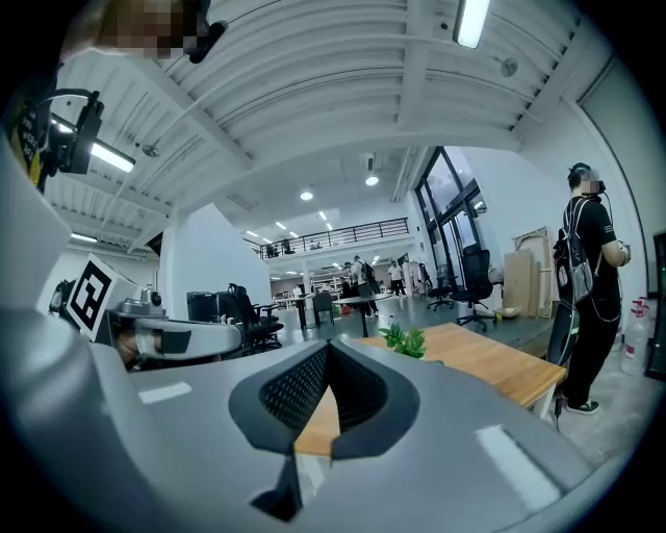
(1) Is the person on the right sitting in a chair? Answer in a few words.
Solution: No, they are standing.
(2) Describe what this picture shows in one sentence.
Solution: A wide-angle view past a grey gripper shows a large white room with a wooden table, a green plant, office chairs, and a person with a backpack standing on the right.
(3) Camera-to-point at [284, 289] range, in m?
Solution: 7.38 metres.
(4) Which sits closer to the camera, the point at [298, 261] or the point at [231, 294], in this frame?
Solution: The point at [231, 294] sits closer.
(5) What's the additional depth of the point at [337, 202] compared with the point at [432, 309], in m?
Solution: I'd say 3.59 metres.
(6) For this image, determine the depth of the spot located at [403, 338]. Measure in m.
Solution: Estimated at 0.66 metres.
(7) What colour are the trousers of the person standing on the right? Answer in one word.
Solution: Black
